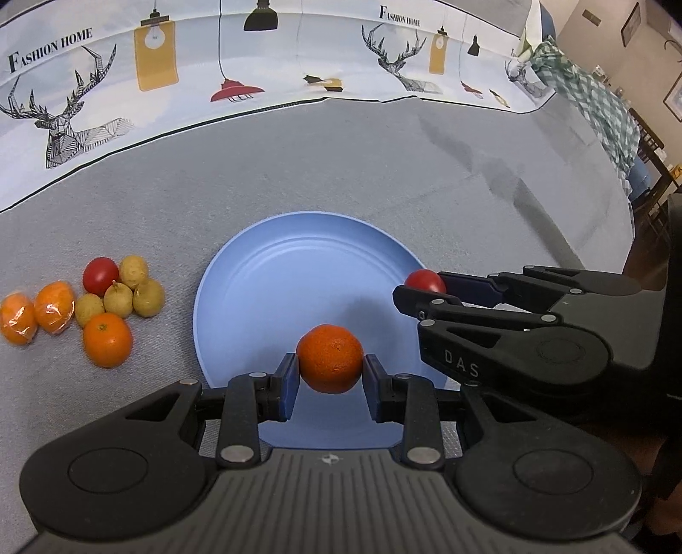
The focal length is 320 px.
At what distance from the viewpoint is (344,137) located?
375mm

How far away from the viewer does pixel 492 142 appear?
1.695 feet

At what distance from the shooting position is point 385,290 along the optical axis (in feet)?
0.896

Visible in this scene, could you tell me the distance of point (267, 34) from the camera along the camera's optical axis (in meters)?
0.376

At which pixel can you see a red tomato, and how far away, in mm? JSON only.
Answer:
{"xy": [100, 276], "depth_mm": 197}

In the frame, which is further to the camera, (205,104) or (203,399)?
(205,104)

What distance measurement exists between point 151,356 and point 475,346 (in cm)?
20.8

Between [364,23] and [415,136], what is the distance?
10.76 inches

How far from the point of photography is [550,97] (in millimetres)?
705

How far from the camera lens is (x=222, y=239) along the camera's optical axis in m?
0.263

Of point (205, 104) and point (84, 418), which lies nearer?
point (84, 418)

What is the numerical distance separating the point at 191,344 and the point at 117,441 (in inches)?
6.56

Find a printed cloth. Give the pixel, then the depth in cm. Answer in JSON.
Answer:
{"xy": [256, 64], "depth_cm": 40.2}

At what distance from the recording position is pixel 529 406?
2.99 inches

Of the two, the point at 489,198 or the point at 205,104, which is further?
the point at 489,198

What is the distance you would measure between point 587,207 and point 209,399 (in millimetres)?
791

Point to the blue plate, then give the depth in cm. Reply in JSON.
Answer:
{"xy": [273, 256], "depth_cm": 25.7}

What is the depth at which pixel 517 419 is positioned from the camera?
7.2 cm

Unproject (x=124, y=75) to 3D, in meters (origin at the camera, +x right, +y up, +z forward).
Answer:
(-0.289, 0.292, 0.295)

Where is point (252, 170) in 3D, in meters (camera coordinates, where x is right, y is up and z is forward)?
(-0.083, 0.120, 0.308)
